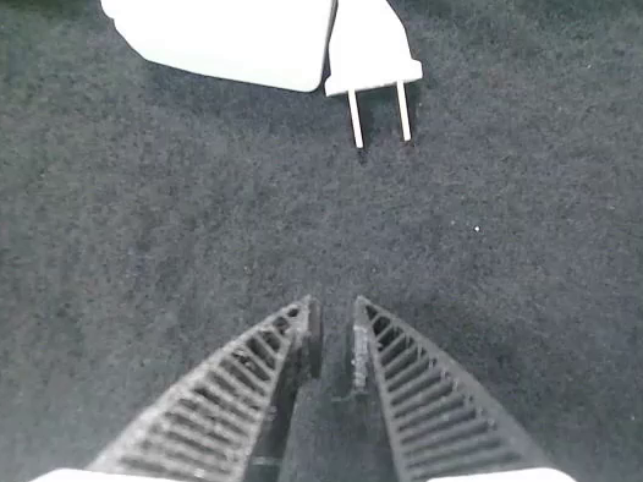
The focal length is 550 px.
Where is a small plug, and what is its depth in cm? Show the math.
Pixel: (372, 54)
Edges: (329, 46), (409, 53)
Size in pixels = √((409 - 329)² + (53 - 46)²) = 80 px
Actual size ≈ 2.0 cm
Distance from the camera = focal length · actual size / size in pixels = 550 · 2.0 / 80 = 13.8 cm
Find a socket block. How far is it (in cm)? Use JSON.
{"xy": [220, 6], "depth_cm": 13.2}
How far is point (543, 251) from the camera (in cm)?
14.4
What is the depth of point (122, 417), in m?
0.138
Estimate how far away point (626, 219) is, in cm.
14.5
